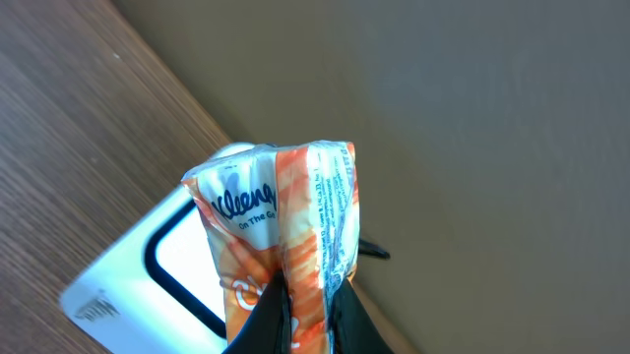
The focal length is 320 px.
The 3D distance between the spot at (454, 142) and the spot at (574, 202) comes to 8.6 centimeters.
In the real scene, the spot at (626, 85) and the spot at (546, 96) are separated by 3.4 centimeters, point to point.
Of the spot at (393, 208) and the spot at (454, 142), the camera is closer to the spot at (454, 142).
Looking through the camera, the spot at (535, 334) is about 28.4 centimeters away.
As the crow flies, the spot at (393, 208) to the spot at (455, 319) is 14.1 centimeters.
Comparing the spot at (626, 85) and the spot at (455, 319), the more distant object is the spot at (455, 319).
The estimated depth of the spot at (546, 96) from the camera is 18.6 centimeters.
